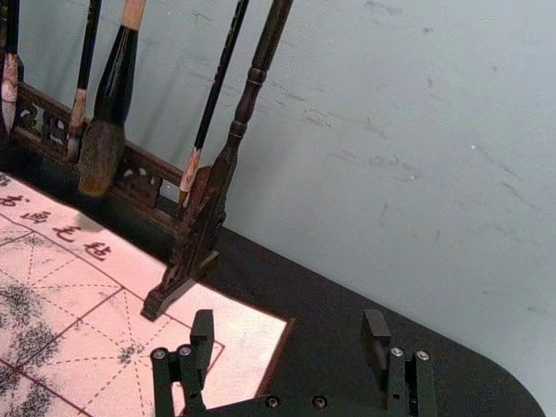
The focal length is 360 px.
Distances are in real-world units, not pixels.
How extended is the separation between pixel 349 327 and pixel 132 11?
33.6cm

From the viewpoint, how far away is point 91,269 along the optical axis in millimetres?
310

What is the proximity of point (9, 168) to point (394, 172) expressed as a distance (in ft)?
1.371

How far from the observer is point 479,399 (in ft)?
1.142

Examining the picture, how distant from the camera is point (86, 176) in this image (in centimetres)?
30.0

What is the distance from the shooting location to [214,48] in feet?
1.292

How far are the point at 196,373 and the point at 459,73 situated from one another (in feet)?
1.127

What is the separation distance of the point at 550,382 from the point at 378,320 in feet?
1.272

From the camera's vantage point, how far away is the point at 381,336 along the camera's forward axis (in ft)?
0.485

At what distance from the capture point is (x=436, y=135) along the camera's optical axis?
360mm

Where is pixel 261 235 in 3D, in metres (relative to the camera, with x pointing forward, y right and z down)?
(0.444, -0.020, 0.033)

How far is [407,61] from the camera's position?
13.67 inches

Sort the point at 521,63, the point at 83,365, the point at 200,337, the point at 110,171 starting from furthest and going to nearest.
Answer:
the point at 521,63 → the point at 110,171 → the point at 83,365 → the point at 200,337

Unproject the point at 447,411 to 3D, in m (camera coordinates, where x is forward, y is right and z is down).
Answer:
(0.320, 0.149, 0.179)

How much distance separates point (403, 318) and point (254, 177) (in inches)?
9.33

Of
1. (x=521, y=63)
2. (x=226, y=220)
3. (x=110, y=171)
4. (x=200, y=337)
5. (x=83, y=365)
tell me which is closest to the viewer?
(x=200, y=337)

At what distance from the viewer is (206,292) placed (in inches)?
13.37

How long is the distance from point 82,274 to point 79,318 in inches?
1.88

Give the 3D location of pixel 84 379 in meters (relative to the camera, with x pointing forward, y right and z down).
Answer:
(0.229, -0.124, 0.110)

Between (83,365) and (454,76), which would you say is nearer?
(83,365)

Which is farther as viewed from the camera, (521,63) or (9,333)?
(521,63)

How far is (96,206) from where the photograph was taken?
388mm

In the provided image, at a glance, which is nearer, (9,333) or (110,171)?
(9,333)
